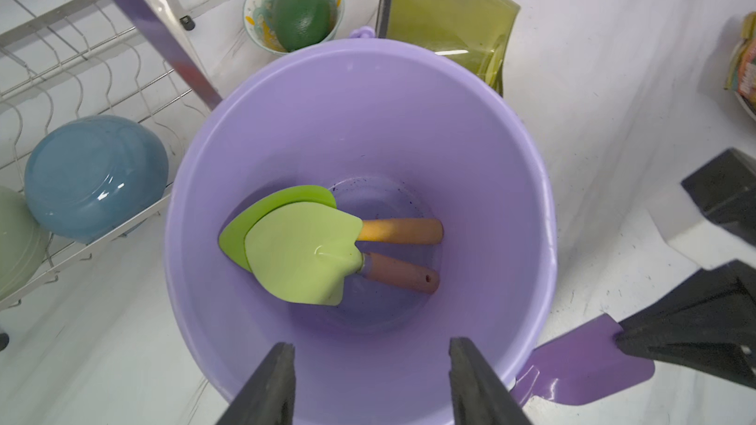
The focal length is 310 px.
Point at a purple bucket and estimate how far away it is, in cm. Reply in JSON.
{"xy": [382, 112], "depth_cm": 24.1}
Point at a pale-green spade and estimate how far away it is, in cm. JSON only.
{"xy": [305, 254], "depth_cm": 23.7}
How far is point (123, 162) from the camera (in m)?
0.27
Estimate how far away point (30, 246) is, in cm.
26.9
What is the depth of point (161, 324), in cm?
31.1
